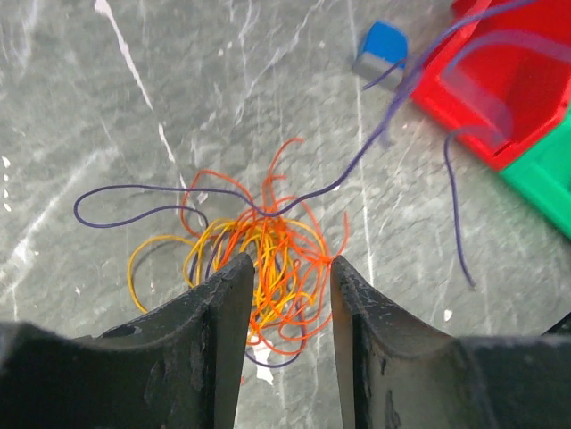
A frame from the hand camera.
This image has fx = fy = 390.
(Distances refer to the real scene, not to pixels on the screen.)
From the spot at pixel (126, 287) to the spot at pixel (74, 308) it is 3.4 centimetres.
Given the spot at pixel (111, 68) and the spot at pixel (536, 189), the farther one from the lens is the spot at pixel (536, 189).
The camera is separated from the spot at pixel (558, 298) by 39.1 centimetres.
